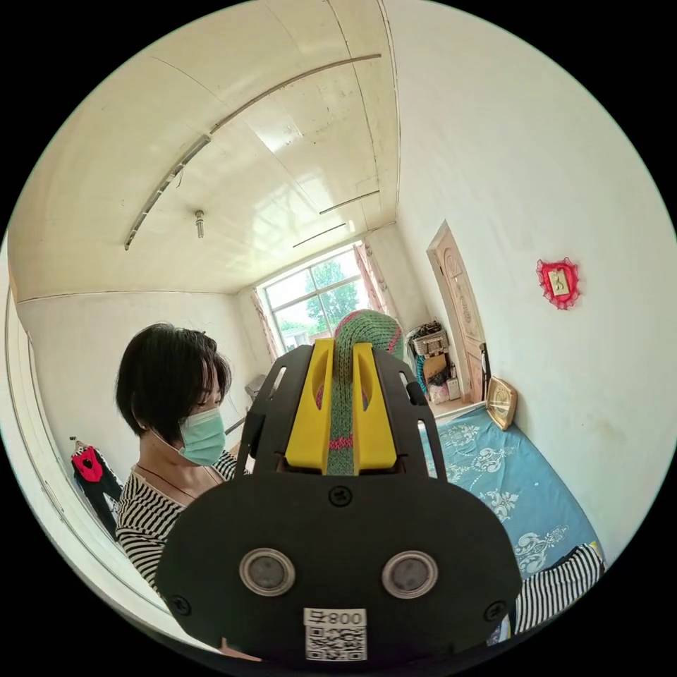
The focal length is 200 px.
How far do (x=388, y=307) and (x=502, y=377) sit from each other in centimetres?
269.8

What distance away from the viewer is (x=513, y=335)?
3.208 ft

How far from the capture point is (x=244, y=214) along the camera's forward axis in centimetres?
195.2

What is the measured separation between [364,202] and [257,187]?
1.673 meters

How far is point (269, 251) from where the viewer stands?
3.249m

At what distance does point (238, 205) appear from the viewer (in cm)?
174.0

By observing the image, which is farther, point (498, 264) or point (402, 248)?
point (402, 248)

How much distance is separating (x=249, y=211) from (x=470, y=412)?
3.163 metres

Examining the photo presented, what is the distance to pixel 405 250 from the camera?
3610 millimetres

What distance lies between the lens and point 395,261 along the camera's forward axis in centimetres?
367.5

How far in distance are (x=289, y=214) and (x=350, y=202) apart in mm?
918

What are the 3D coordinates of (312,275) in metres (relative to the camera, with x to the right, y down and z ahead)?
(-0.637, -1.618, 4.325)

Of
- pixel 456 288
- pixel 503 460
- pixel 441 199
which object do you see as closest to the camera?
pixel 503 460

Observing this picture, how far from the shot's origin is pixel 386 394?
8.2 cm

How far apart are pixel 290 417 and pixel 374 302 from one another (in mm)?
3872

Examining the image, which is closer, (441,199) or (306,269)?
(441,199)

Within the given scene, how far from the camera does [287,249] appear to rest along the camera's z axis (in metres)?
3.462

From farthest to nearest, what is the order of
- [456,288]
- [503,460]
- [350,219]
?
1. [350,219]
2. [456,288]
3. [503,460]

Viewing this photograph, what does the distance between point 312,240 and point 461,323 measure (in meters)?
2.947

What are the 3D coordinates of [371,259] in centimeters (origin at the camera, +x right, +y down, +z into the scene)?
(63.4, -176.4, 376.0)

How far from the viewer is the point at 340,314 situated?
4.206m

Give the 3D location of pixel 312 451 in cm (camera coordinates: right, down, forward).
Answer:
(-1.0, 3.6, 6.2)
